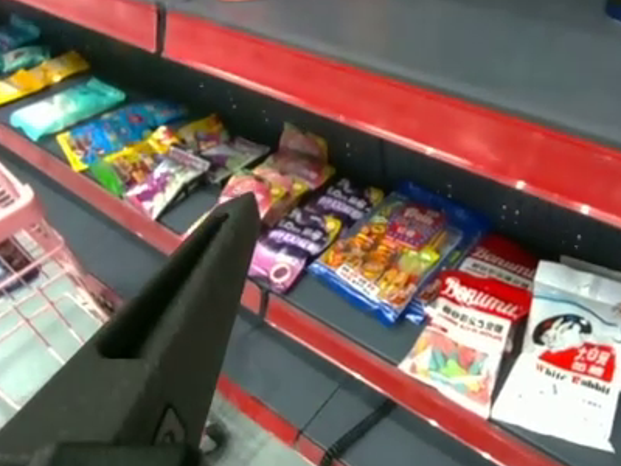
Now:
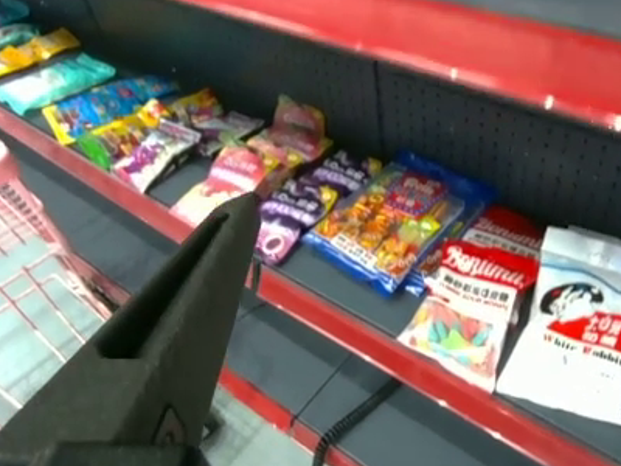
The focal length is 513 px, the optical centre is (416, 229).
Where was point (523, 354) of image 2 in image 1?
[516, 383]
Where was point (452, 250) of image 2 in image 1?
[450, 281]
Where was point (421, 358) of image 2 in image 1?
[419, 384]
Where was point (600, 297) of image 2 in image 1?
[588, 328]
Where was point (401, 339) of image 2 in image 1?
[402, 367]
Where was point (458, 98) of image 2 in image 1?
hidden
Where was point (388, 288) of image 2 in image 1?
[390, 317]
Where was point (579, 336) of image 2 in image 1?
[569, 366]
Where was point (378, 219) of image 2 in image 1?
[379, 250]
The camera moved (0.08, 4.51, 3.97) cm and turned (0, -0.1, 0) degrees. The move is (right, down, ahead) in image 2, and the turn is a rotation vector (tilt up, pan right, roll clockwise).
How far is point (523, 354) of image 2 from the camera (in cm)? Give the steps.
Match in image 1: (516, 383)
Lens distortion: small
With the camera's turn undone = (516, 383) rotated by (0, 0.1, 0) degrees = (517, 383)
Parallax in y = 383 − 354 = 29 px
Pixels from centre = 383 − 229 = 154 px
Depth = (focal length × move down − pixels from centre × move ahead) ÷ parallax = (513 × 4.51 − 154 × 3.97) ÷ 29 = (2313.63 − 611.38) ÷ 29 = 1702.25 ÷ 29 = 58.7 cm
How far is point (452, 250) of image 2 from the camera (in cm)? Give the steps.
Match in image 1: (450, 281)
Lens distortion: small
With the camera's turn undone = (450, 281) rotated by (0, 0.1, 0) degrees = (451, 281)
Parallax in y = 281 − 250 = 31 px
Pixels from centre = 281 − 229 = 52 px
Depth = (focal length × move down − pixels from centre × move ahead) ÷ parallax = (513 × 4.51 − 52 × 3.97) ÷ 31 = (2313.63 − 206.44) ÷ 31 = 2107.19 ÷ 31 = 68.0 cm
